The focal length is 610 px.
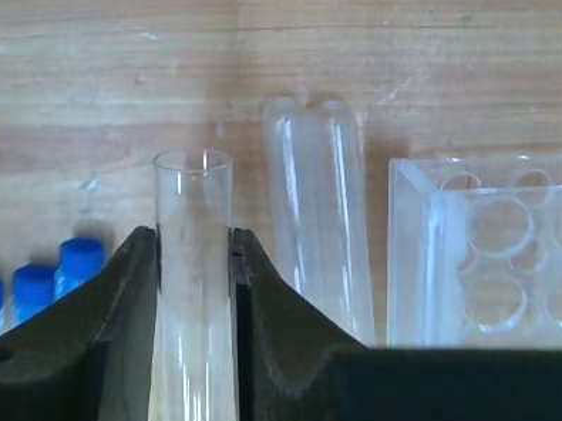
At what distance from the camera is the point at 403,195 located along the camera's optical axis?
174 millimetres

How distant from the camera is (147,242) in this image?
126 mm

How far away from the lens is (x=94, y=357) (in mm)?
75

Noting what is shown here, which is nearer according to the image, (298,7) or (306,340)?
(306,340)

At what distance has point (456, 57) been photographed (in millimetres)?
164

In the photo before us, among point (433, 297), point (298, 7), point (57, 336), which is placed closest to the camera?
point (57, 336)

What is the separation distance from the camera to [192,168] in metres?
0.171

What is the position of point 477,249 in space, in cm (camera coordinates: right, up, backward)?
(5.5, -1.1, -18.1)

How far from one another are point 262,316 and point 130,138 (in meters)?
0.093

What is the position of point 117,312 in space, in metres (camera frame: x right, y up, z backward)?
(-0.025, -0.015, -0.092)

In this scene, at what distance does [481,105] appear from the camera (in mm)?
169

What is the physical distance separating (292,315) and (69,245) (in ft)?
0.331

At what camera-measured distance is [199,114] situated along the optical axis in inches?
6.54

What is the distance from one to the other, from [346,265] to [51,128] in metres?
0.093

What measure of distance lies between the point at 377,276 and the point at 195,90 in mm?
75

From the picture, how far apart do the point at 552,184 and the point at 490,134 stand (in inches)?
0.88

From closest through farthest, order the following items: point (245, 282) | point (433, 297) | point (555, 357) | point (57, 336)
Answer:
1. point (555, 357)
2. point (57, 336)
3. point (245, 282)
4. point (433, 297)

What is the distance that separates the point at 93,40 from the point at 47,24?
1.3 cm

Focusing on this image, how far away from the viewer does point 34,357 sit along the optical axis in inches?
2.85

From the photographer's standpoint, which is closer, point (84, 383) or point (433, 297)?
point (84, 383)

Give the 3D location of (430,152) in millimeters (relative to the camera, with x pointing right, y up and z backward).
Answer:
(41, 16, -173)

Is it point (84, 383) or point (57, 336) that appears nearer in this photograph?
point (84, 383)

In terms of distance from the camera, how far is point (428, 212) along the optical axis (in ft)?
0.575
